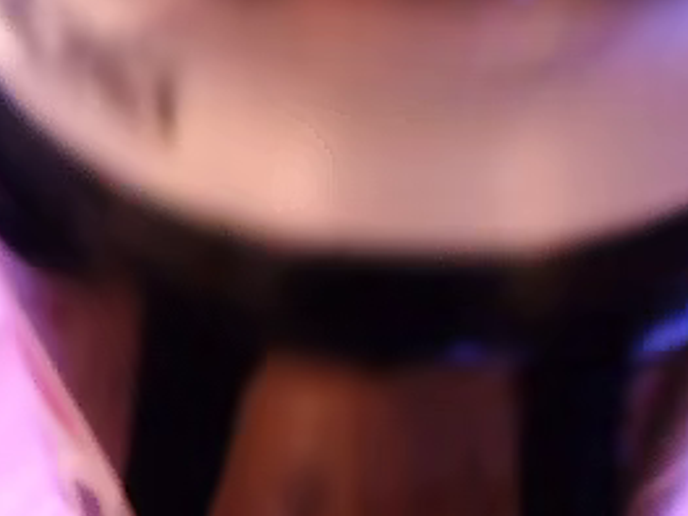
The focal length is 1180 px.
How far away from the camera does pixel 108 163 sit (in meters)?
0.066

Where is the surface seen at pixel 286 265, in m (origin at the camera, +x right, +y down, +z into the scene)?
(-0.003, 0.000, 0.065)

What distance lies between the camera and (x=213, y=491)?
8.0cm

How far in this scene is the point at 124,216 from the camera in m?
0.067

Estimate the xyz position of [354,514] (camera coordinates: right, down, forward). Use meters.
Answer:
(0.001, 0.017, 0.078)

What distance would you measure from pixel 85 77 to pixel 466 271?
0.075 ft

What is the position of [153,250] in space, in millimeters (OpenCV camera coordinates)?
(-11, 0, 67)

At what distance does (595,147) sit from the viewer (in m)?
0.062

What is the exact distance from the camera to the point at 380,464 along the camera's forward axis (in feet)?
0.242

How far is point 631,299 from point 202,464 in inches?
1.17

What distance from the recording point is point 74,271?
71 mm

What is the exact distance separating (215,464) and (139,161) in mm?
23

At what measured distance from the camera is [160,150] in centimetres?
6.4

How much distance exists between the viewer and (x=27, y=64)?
6.7 cm

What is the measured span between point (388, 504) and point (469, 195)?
2.5 cm

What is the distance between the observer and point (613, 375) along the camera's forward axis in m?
0.072

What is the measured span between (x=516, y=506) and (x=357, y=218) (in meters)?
0.027
